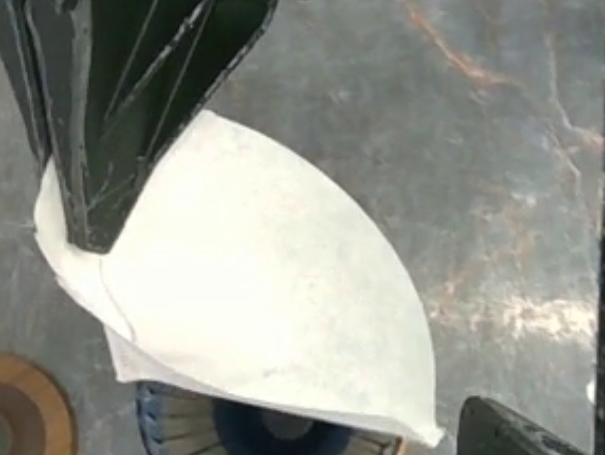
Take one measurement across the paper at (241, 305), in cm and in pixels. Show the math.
True span ≈ 6.9 cm
Endpoints: (222, 397), (276, 142)
Span in pixels = √((276 − 222)² + (397 − 142)²) = 261 px
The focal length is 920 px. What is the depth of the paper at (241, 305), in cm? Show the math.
Depth = focal length × true span ÷ span in pixels = 920 × 6.9 ÷ 261 = 24.3 cm
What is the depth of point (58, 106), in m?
0.212
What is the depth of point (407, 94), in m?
0.535
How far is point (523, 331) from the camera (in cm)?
49.9
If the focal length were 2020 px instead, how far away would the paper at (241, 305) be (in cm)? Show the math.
Depth = focal length × true span ÷ span in pixels = 2020 × 6.9 ÷ 261 = 53.4 cm
